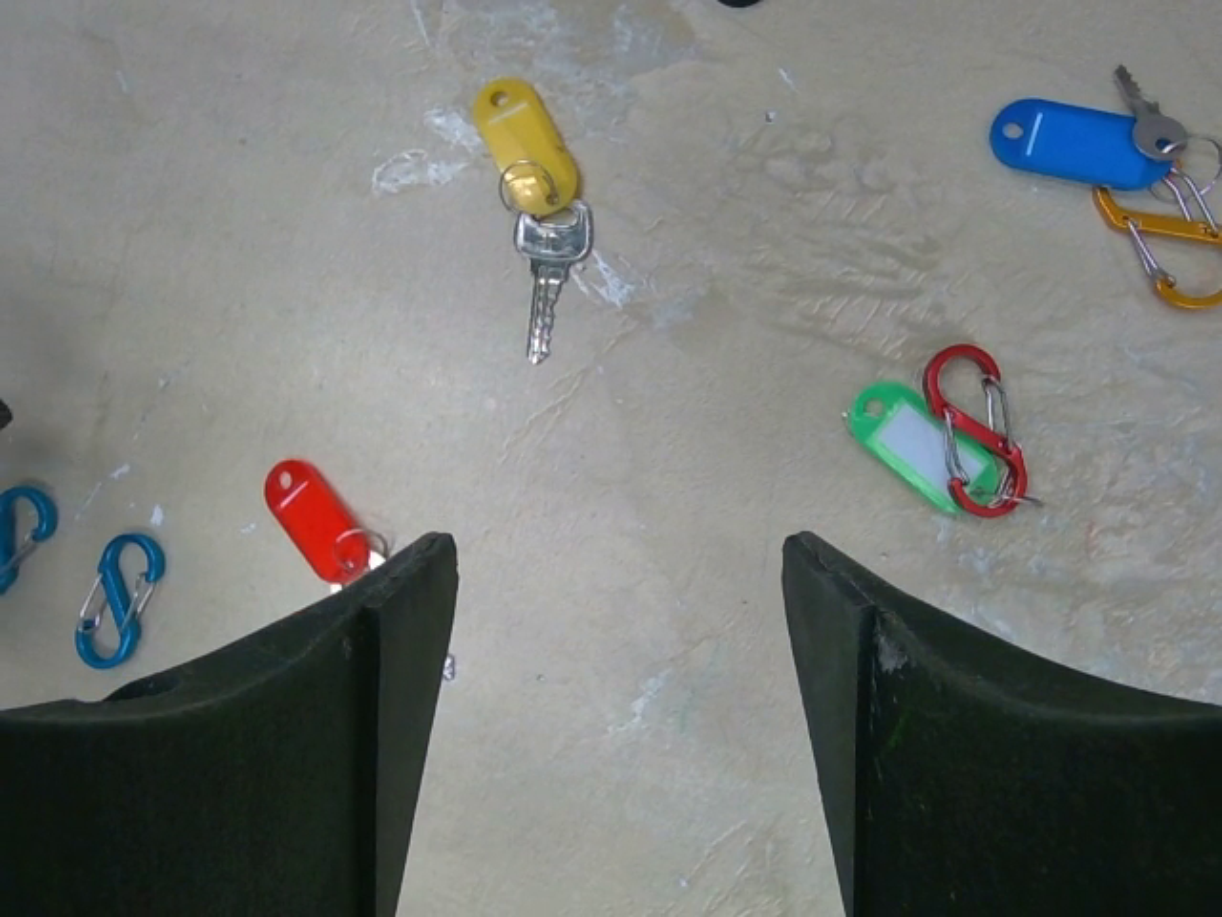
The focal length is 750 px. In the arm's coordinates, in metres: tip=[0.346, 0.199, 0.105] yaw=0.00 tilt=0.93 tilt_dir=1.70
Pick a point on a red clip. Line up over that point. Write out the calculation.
Red clip: pixel (999, 444)
Spot straight below the gripper: (671, 524)
Offset right in the image ≈ 0.097 m
Offset up in the image ≈ 0.023 m
Image right, in the arm's axes = (cos(yaw), sin(yaw)) = (cos(0.00), sin(0.00)) = (1.000, 0.000)
Image up, in the arm's axes = (-sin(yaw), cos(yaw)) = (0.000, 1.000)
Move = offset right × image right + offset up × image up = 0.097 × (1.000, 0.000) + 0.023 × (0.000, 1.000) = (0.097, 0.023) m
Target = tip + move = (0.346, 0.199) + (0.097, 0.023) = (0.443, 0.222) m
Length of the move = √(0.097² + 0.023²) = 0.100 m
Lined up to begin with (within 0.02 m)? 0.100 ≥ 0.02, so no
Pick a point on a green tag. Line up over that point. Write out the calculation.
Green tag: pixel (892, 421)
Spot straight below the gripper: (671, 524)
Offset right in the image ≈ 0.068 m
Offset up in the image ≈ 0.031 m
Image right, in the arm's axes = (cos(yaw), sin(yaw)) = (cos(0.00), sin(0.00)) = (1.000, 0.000)
Image up, in the arm's axes = (-sin(yaw), cos(yaw)) = (0.000, 1.000)
Move = offset right × image right + offset up × image up = 0.068 × (1.000, 0.000) + 0.031 × (0.000, 1.000) = (0.068, 0.031) m
Target = tip + move = (0.346, 0.199) + (0.068, 0.031) = (0.414, 0.230) m
Length of the move = √(0.068² + 0.031²) = 0.075 m
Lined up to begin with (within 0.02 m)? 0.075 ≥ 0.02, so no
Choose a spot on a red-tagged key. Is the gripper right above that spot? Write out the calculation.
Red-tagged key: pixel (298, 495)
Spot straight below the gripper: (671, 524)
Offset right in the image ≈ -0.128 m
Offset up in the image ≈ 0.010 m
Image right, in the arm's axes = (cos(yaw), sin(yaw)) = (cos(0.00), sin(0.00)) = (1.000, 0.000)
Image up, in the arm's axes = (-sin(yaw), cos(yaw)) = (0.000, 1.000)
Move = offset right × image right + offset up × image up = -0.128 × (1.000, 0.000) + 0.010 × (0.000, 1.000) = (-0.128, 0.010) m
Target = tip + move = (0.346, 0.199) + (-0.128, 0.010) = (0.218, 0.209) m
Length of the move = √((-0.128)² + 0.010²) = 0.128 m
Lined up (within 0.02 m)? 0.128 ≥ 0.02, so no
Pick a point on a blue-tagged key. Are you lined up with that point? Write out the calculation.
Blue-tagged key: pixel (1045, 138)
Spot straight below the gripper: (671, 524)
Offset right in the image ≈ 0.111 m
Offset up in the image ≈ 0.112 m
Image right, in the arm's axes = (cos(yaw), sin(yaw)) = (cos(0.00), sin(0.00)) = (1.000, 0.000)
Image up, in the arm's axes = (-sin(yaw), cos(yaw)) = (0.000, 1.000)
Move = offset right × image right + offset up × image up = 0.111 × (1.000, 0.000) + 0.112 × (0.000, 1.000) = (0.111, 0.112) m
Target = tip + move = (0.346, 0.199) + (0.111, 0.112) = (0.457, 0.311) m
Length of the move = √(0.111² + 0.112²) = 0.158 m
Lined up (within 0.02 m)? 0.158 ≥ 0.02, so no
